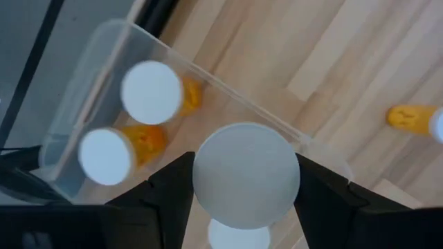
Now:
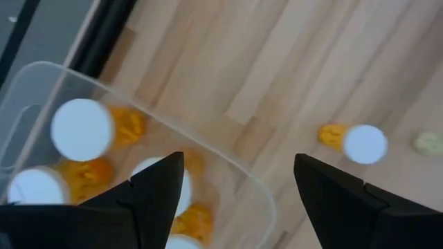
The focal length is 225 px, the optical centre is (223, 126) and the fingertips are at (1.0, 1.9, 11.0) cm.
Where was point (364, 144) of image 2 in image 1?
out of view
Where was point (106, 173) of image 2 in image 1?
[160, 142]
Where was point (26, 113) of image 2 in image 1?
[98, 74]
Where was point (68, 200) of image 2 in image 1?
[134, 160]
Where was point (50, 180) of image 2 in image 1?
[121, 140]
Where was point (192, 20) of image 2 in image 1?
out of view
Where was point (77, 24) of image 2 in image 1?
out of view
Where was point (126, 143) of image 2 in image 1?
[182, 113]
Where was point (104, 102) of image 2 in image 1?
[170, 65]
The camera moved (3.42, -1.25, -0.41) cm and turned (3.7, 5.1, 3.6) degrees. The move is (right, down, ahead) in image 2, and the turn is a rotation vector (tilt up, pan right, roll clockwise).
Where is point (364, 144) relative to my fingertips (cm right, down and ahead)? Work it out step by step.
Match in image 1: out of view, so can't triangulate
Estimated depth: about 14.4 cm
Right of the camera: about 9.2 cm
Down from the camera: about 1.1 cm
From the fingertips = (right, down, depth) - fingertips = (9.2, 1.1, 14.4) - (1.0, 1.9, 11.0) = (8.2, -0.8, 3.4) cm
If I closed now, would that point be between the fingertips? no
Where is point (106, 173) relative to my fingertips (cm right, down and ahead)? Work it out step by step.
Match in image 1: (160, 142)
Lens distortion: small
Without the rotation = (160, 142) rotated by (-3.7, -5.1, -3.6) degrees = (139, 162)
Shift in x = 139 - 106 = 33 px
Pixels from centre = 139 - 223 = -84 px
Depth = (focal length * move right - pixels from centre * move ahead) / shift = (225 * 3.42 - (-84) * (-0.41)) / 33 = (769.5 - 34.44) / 33 = 735.06 / 33 = 22.3 cm
Right of the camera = (x - centre x) * depth / focal length = (106 - 223) * 22.3 / 225 = -11.6 cm
Down from the camera = (y - centre y) * depth / focal length = (173 - 126) * 22.3 / 225 = 4.7 cm
From the fingertips = (right, down, depth) - fingertips = (-11.6, 4.7, 22.3) - (1.0, 1.9, 11.0) = (-12.6, 2.8, 11.3) cm
If I closed now, would that point be between the fingertips? no
